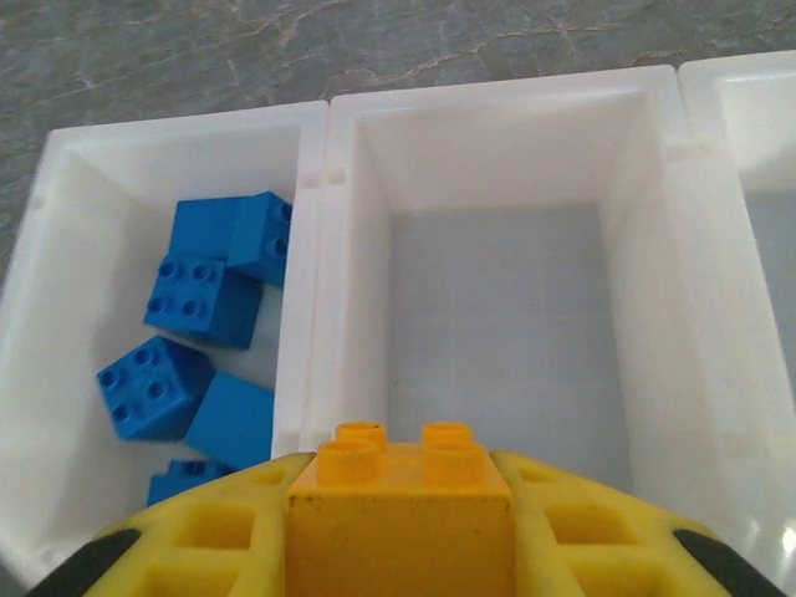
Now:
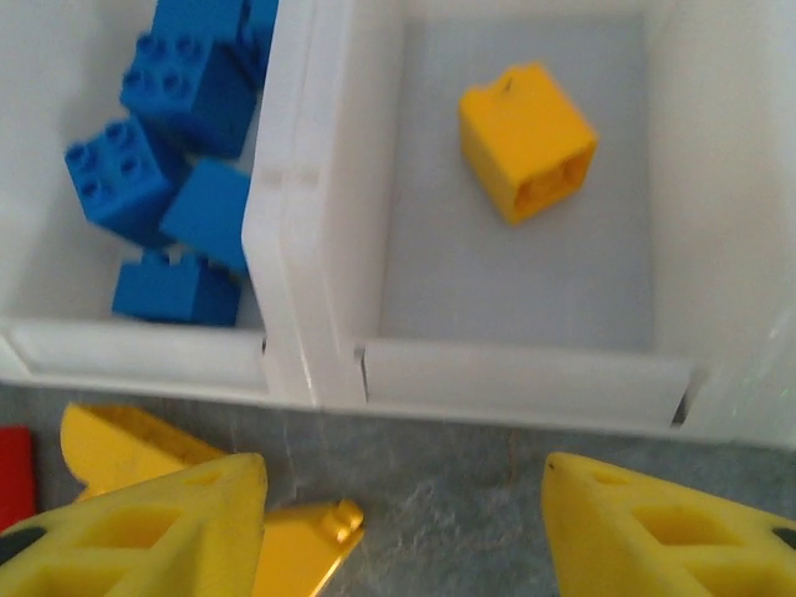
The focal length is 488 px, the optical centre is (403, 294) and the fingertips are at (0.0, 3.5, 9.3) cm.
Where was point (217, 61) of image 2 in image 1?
[228, 282]
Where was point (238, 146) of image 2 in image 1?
[247, 337]
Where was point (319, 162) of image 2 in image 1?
[329, 425]
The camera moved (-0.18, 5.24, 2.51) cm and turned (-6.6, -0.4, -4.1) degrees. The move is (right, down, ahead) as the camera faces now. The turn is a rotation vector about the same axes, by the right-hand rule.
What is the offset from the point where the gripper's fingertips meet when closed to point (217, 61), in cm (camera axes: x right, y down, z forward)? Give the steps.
Same point in image 1: (228, 282)
Lens distortion: small
With the camera's turn undone = (228, 282) rotated by (6.6, 0.4, 4.1) degrees = (233, 213)
Disparity in y = 213 - 61 = 152 px
Pixels from centre = 213 - 294 = -81 px
Depth = (focal length × move down - pixels from centre × move ahead) / disparity = (488 × 5.24 - (-81) × 2.51) / 152 = (2557.12 - (-203.31)) / 152 = 2760.43 / 152 = 18.2 cm
Right of the camera = (x - centre x) × depth / focal length = (217 - 403) × 18.2 / 488 = -6.9 cm
Down from the camera = (y - centre y) × depth / focal length = (61 - 294) × 18.2 / 488 = -8.7 cm
From the fingertips = (right, down, depth) - fingertips = (-6.9, -8.7, 18.2) - (0.0, 3.5, 9.3) = (-6.9, -12.2, 8.9) cm
Would the fingertips close on that exact spot? no
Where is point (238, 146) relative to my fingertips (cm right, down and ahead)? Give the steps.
Same point in image 1: (247, 337)
Lens distortion: small
With the camera's turn undone = (247, 337) rotated by (6.6, 0.4, 4.1) degrees = (250, 270)
Disparity in y = 270 - 146 = 124 px
Pixels from centre = 270 - 294 = -24 px
Depth = (focal length × move down - pixels from centre × move ahead) / disparity = (488 × 5.24 - (-24) × 2.51) / 124 = (2557.12 - (-60.24)) / 124 = 2617.36 / 124 = 21.1 cm
Right of the camera = (x - centre x) × depth / focal length = (238 - 403) × 21.1 / 488 = -7.1 cm
Down from the camera = (y - centre y) × depth / focal length = (146 - 294) × 21.1 / 488 = -6.4 cm
From the fingertips = (right, down, depth) - fingertips = (-7.1, -6.4, 21.1) - (0.0, 3.5, 9.3) = (-7.1, -9.9, 11.8) cm
Would the fingertips close on that exact spot? no
